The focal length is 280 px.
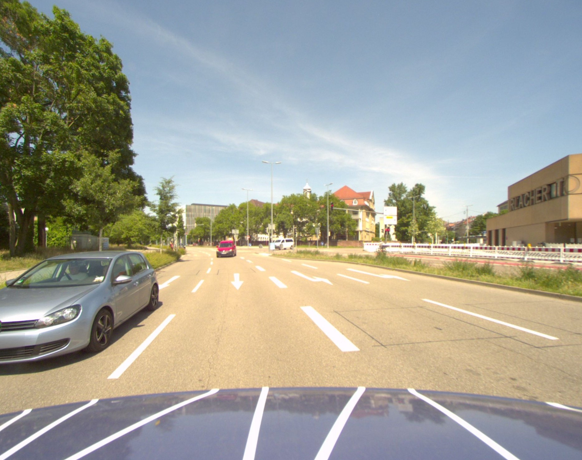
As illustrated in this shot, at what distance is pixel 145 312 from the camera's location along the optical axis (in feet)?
19.6

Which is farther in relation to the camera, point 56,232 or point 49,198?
point 56,232

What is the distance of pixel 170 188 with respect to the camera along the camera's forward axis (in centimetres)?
2185

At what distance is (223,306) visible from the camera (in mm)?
7362

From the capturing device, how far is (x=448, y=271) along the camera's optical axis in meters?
13.4

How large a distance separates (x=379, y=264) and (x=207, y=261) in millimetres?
14983

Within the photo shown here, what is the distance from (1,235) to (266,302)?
102 feet

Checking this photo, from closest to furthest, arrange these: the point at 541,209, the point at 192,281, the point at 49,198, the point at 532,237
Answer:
1. the point at 192,281
2. the point at 49,198
3. the point at 541,209
4. the point at 532,237

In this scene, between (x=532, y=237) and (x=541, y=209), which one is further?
(x=532, y=237)

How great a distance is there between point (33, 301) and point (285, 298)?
5.98 metres

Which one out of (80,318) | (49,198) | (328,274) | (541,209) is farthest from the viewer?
(541,209)

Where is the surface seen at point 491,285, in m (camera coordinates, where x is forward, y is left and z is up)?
(9.47, -6.17, -1.76)

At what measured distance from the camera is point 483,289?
9.34 m

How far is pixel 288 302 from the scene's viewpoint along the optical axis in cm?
795

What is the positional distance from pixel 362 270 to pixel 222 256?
19.6m

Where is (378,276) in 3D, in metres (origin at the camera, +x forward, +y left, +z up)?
(13.29, -3.86, -2.14)

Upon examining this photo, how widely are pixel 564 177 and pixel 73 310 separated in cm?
3091

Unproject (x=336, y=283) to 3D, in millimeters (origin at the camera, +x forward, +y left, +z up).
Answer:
(11252, -1700, -2113)

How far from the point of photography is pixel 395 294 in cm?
896

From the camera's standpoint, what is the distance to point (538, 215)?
2758 cm

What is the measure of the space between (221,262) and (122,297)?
1878cm

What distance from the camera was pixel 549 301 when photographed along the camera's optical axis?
748 cm

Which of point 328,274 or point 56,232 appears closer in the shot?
point 328,274
